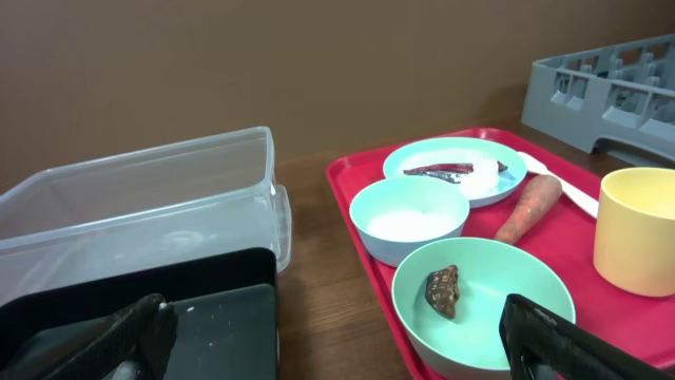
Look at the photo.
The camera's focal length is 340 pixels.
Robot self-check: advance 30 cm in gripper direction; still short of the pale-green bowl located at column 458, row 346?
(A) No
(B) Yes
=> (A)
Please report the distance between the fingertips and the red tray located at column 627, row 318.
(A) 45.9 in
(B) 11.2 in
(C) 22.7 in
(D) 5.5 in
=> (B)
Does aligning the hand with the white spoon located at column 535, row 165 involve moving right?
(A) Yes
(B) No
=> (A)
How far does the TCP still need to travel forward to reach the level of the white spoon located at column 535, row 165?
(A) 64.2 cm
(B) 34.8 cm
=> (B)
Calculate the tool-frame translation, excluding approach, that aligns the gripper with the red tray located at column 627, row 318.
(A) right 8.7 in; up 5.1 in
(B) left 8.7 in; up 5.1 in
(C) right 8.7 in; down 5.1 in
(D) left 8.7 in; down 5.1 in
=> (C)
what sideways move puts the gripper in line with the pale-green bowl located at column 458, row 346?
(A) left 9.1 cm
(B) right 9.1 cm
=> (B)
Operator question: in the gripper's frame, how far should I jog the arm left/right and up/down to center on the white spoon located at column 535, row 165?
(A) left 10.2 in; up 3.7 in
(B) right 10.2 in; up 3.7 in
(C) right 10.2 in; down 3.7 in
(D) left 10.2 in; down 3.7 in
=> (C)
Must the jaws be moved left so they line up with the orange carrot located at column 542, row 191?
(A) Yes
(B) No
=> (B)
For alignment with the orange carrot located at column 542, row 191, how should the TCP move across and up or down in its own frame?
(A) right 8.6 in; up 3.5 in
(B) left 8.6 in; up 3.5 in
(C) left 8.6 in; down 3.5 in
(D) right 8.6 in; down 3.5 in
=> (D)
